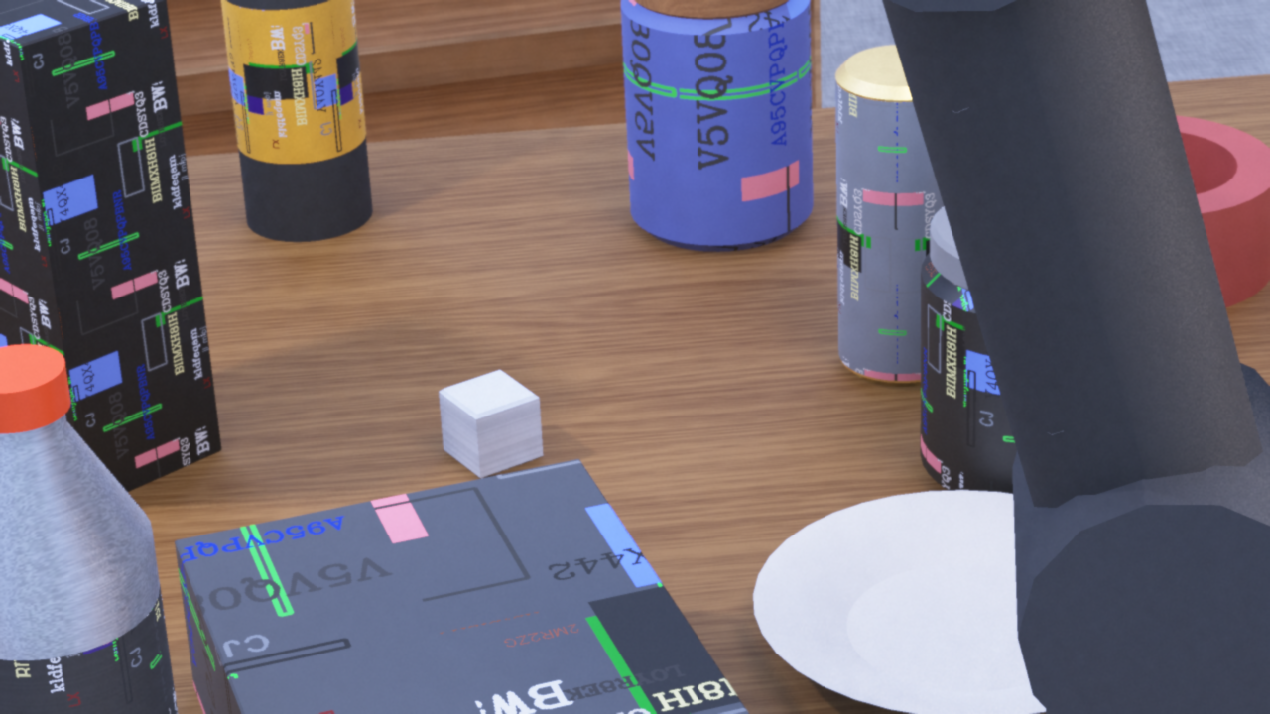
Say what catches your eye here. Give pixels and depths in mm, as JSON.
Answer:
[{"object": "block", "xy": [491, 423], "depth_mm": 1156}, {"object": "can", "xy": [881, 218], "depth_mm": 1180}]

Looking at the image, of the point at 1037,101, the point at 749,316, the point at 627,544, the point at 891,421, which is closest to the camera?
the point at 1037,101

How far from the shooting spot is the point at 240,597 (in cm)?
97.7

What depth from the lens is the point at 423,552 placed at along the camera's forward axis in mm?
997

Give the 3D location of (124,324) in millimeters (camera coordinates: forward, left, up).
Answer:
(1138, 198, 13)

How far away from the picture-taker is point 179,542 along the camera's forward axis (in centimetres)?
101.0

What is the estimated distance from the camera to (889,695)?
0.99m

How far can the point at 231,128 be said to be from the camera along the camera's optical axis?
275.6cm

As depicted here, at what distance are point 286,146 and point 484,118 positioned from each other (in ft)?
4.63

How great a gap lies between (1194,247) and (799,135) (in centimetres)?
55.5

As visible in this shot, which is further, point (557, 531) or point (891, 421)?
point (891, 421)

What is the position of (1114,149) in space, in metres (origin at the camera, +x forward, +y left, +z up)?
(0.758, -0.124, 0.054)

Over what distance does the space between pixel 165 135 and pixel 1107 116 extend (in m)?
0.48

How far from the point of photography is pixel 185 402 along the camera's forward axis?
1172 millimetres

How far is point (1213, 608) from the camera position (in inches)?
31.41

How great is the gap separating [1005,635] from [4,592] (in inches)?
14.66

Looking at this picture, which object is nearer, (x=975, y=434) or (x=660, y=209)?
(x=975, y=434)

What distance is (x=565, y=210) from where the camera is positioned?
1.39m
